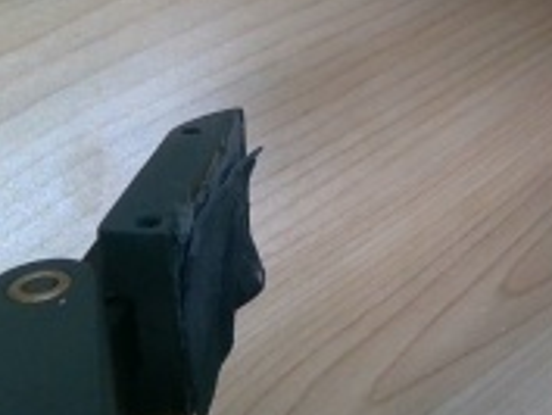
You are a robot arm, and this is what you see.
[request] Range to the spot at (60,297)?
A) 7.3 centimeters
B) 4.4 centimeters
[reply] A) 7.3 centimeters
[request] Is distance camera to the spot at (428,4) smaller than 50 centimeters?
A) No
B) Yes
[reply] B) Yes
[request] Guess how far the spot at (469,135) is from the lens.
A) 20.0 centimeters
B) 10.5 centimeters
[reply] A) 20.0 centimeters
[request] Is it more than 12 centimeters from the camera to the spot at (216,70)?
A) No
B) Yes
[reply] B) Yes
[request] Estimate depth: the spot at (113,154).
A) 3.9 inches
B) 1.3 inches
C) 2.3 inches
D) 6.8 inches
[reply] D) 6.8 inches
